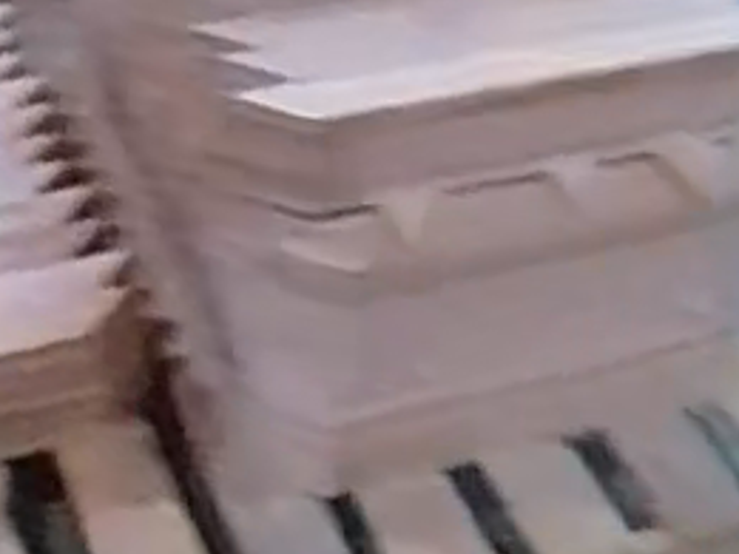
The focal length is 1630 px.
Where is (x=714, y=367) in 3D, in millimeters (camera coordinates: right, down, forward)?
(388, 101, 1885)

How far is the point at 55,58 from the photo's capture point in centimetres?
213.9

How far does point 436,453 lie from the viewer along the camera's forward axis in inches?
70.95

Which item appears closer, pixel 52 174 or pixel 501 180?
pixel 501 180

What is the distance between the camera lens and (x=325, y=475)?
5.859 ft

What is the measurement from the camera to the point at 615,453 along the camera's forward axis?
75.64 inches

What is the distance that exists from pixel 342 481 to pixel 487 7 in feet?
1.739

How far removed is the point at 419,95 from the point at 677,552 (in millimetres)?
591

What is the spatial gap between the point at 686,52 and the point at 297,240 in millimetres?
444

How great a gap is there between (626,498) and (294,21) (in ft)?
2.324

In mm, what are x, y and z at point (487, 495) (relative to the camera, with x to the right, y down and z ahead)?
(126, 236, 1798)

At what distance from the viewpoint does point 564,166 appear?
166.9 cm

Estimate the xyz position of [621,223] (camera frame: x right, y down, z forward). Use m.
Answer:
(0.259, -0.056, 1.708)

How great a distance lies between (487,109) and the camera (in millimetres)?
1593

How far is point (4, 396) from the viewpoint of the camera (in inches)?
68.71

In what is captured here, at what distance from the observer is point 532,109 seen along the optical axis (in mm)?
1601

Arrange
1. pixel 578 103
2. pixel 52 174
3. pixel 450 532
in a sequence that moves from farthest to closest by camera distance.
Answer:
pixel 52 174 > pixel 450 532 > pixel 578 103

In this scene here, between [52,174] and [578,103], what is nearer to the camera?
[578,103]

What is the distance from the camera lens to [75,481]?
67.87 inches

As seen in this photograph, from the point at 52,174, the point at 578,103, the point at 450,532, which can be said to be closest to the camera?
the point at 578,103

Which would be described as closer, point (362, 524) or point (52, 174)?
point (362, 524)

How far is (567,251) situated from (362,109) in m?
0.287

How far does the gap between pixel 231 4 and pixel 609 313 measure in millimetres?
514
